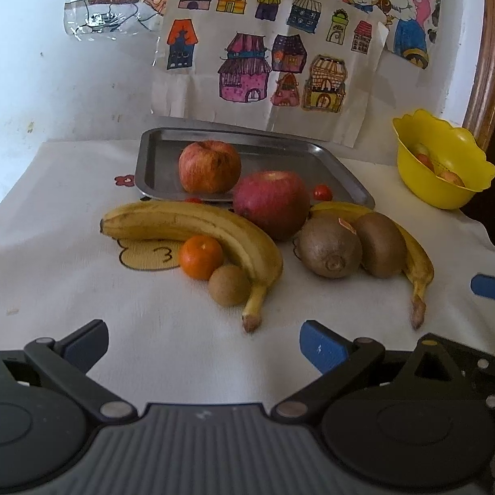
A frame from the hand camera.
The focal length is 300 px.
camera proximity the small red fruit at (321, 191) vs the metal tray: the small red fruit
the apple at (209, 166) width across: 65 mm
real distance the yellow bowl at (428, 131) to the metal tray at (162, 145): 531 mm
range to the yellow bowl: 447 mm
depth reading for the apple at (209, 166): 288 mm
